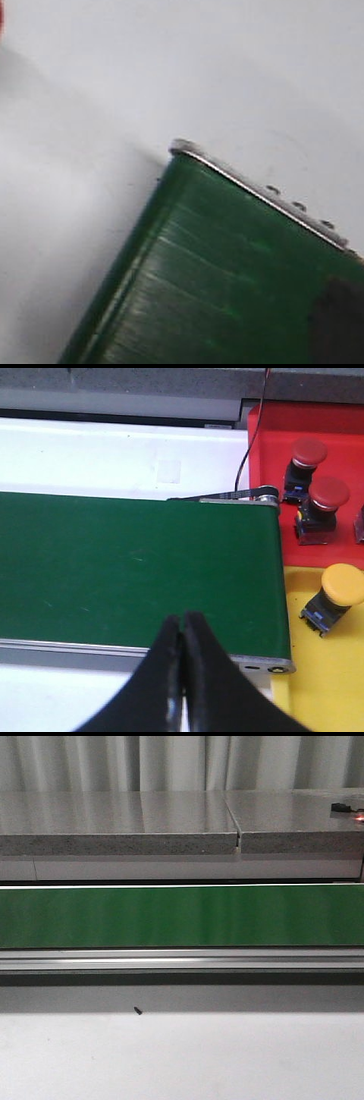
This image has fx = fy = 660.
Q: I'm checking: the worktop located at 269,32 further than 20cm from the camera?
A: Yes
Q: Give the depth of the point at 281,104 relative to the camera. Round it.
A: 36cm
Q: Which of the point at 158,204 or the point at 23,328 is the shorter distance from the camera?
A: The point at 158,204
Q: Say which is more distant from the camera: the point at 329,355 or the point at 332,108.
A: The point at 332,108
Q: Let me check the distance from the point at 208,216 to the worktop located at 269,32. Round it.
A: 14cm
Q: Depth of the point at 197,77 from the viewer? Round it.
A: 34cm
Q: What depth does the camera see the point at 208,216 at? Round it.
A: 27cm
